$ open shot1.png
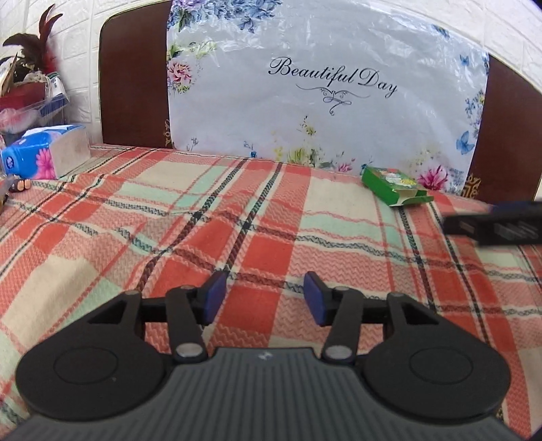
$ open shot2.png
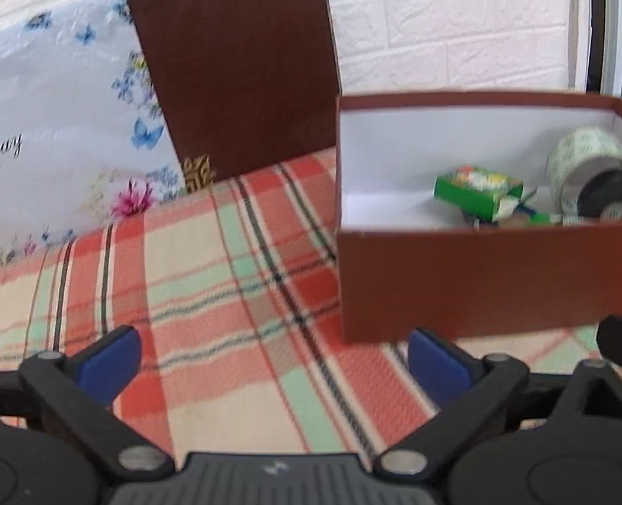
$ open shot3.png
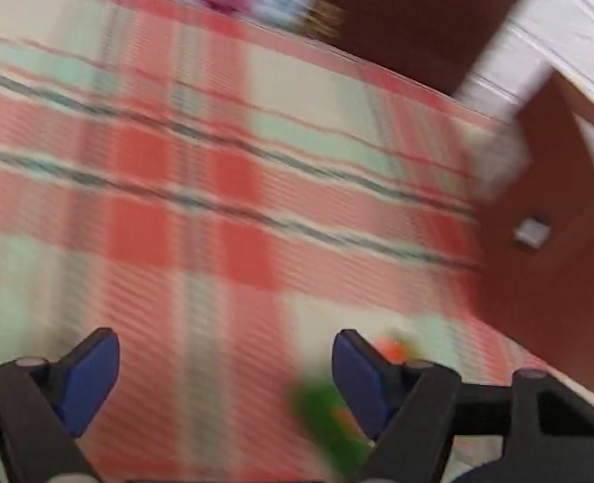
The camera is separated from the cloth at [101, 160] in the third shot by 21.2 cm.
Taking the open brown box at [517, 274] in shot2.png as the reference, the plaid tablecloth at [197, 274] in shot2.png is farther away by 13.1 cm.
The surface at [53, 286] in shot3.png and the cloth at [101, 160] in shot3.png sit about 7.0 cm from each other.
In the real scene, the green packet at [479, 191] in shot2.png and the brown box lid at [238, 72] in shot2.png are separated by 26.4 cm, point to point.
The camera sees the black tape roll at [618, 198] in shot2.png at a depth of 28.1 cm.
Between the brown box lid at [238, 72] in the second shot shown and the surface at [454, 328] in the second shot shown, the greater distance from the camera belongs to the brown box lid at [238, 72] in the second shot shown.
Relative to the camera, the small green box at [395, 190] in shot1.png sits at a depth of 23.2 cm.
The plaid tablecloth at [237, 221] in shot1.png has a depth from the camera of 19.8 cm.
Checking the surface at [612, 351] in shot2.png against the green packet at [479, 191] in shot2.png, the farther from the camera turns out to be the green packet at [479, 191] in shot2.png.
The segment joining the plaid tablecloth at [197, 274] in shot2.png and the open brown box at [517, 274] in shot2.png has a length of 24.9 cm.
